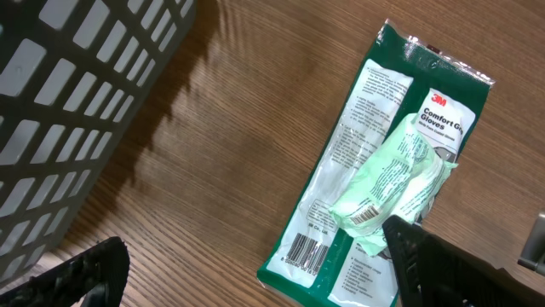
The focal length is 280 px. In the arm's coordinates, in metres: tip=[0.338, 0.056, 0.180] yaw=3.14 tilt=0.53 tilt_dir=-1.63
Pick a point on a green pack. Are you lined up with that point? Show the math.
Green pack: pixel (318, 269)
Where the gripper would land: (266, 200)
Gap right in the image ≈ 0.052 m
Gap up in the image ≈ -0.065 m
Image right, in the arm's axes = (cos(yaw), sin(yaw)) = (cos(3.14), sin(3.14)) = (-1.000, 0.002)
Image up, in the arm's axes = (-sin(yaw), cos(yaw)) = (-0.002, -1.000)
Move = gap right · image right + gap up · image up = 0.052 · (-1.000, 0.002) + (-0.065) · (-0.002, -1.000) = (-0.052, 0.065) m
Goal = tip + move = (0.338, 0.056) + (-0.052, 0.065) = (0.286, 0.121) m
Length of the move = √((-0.052)² + 0.065²) = 0.083 m
Lined up (within 0.02 m)? 0.083 ≥ 0.02, so no
